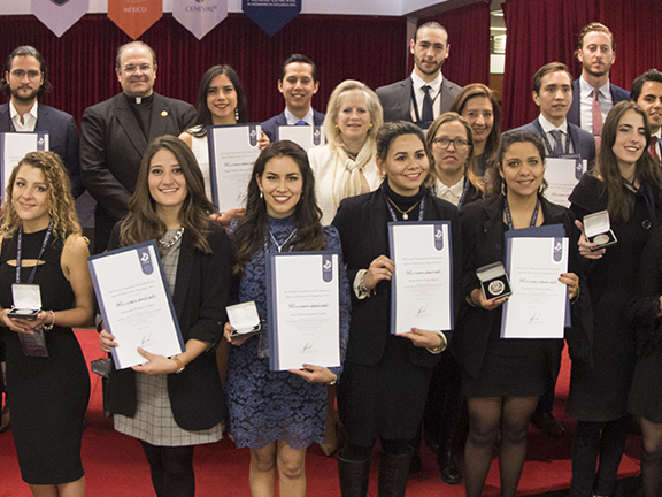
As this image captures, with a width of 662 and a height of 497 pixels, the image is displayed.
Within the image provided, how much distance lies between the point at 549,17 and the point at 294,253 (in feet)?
22.1

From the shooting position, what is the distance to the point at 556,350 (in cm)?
287

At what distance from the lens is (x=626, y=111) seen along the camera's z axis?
3.02 meters

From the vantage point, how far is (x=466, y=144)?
3.10m

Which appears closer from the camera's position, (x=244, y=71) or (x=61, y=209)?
(x=61, y=209)

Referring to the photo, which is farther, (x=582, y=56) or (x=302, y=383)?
(x=582, y=56)

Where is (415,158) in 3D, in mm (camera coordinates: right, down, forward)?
(286, -311, 2618)

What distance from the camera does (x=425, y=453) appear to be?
11.9 feet

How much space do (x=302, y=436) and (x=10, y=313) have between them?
107 cm

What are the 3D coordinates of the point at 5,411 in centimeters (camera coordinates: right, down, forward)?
(-170, 85, 363)

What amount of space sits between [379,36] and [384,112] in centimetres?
729

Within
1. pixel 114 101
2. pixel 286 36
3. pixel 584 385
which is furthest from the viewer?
pixel 286 36

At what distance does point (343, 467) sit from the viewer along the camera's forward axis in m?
2.79

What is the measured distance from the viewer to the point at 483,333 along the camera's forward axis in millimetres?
2772

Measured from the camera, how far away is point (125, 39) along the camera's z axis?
35.3ft

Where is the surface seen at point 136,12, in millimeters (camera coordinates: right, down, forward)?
(-2254, -2732, 8367)

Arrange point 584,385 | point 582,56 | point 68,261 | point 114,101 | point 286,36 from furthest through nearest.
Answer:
point 286,36
point 582,56
point 114,101
point 584,385
point 68,261

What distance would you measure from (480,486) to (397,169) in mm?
1315

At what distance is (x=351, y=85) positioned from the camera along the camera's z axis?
3092 millimetres

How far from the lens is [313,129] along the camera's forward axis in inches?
127

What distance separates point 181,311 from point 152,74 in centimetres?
163

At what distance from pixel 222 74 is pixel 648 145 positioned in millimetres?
1802

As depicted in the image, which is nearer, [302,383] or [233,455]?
[302,383]
